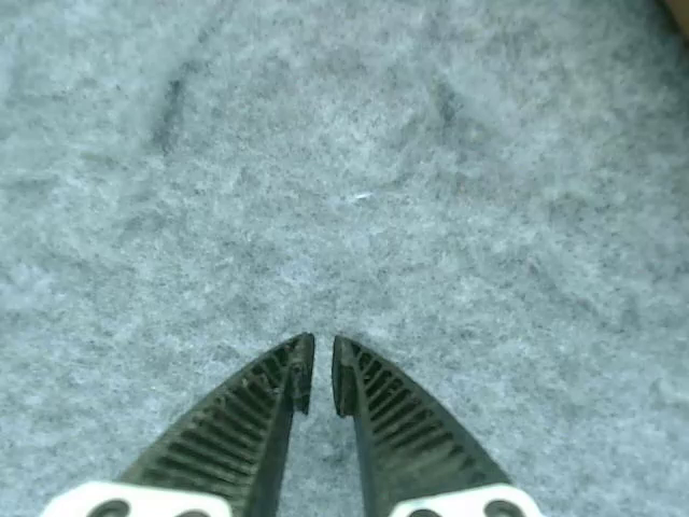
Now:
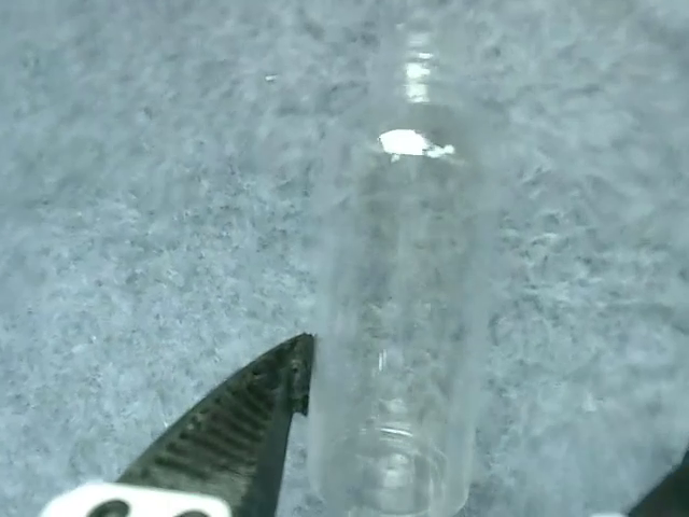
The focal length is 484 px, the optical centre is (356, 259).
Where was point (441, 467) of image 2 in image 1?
out of view
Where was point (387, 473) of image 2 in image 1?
out of view
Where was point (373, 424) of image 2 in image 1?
out of view
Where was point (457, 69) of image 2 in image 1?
out of view
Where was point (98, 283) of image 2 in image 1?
out of view
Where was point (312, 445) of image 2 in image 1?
out of view
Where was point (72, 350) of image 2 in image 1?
out of view
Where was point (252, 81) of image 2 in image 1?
out of view
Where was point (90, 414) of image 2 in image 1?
out of view
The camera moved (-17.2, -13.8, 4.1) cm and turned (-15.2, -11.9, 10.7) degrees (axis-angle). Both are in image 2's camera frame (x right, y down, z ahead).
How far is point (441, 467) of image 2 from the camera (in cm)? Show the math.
In image 1: out of view, so can't triangulate
Depth ≈ 14.7 cm
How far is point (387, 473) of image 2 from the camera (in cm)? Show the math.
In image 1: out of view, so can't triangulate
Depth ≈ 15.2 cm
